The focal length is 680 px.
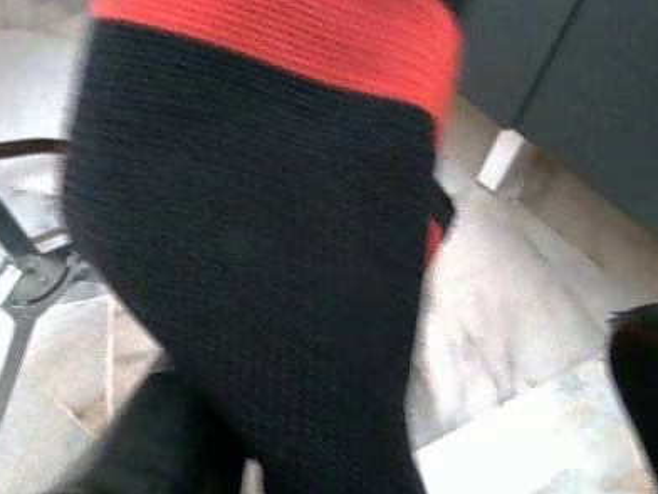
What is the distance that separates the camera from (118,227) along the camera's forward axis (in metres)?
0.069

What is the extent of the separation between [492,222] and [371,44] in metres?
0.985

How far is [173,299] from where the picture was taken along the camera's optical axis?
0.068 m

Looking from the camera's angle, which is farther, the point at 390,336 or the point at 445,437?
the point at 445,437

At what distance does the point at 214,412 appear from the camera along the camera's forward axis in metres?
0.069

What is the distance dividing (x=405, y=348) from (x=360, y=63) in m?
0.032

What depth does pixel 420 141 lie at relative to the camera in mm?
81

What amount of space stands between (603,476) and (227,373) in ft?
2.983

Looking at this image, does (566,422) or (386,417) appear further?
(566,422)

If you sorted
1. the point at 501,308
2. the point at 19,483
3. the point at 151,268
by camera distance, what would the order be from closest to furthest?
the point at 151,268
the point at 19,483
the point at 501,308

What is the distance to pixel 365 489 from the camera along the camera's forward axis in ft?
0.225

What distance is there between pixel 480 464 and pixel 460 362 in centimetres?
13.7

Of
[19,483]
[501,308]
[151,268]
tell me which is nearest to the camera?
[151,268]

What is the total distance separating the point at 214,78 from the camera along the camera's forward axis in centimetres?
7.1

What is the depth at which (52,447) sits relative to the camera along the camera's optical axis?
2.527 ft

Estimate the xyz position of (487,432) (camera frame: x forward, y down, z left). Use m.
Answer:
(0.859, 0.241, -0.206)

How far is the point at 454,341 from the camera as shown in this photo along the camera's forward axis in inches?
36.10

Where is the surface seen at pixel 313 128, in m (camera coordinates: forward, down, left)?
(0.075, -0.013, 0.002)

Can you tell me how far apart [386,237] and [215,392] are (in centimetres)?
2.6

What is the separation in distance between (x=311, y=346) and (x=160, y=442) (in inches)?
0.71

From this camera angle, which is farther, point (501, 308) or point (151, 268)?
point (501, 308)

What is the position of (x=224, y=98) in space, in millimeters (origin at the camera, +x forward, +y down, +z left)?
(72, -16, 11)

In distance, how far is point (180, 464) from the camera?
0.210 ft
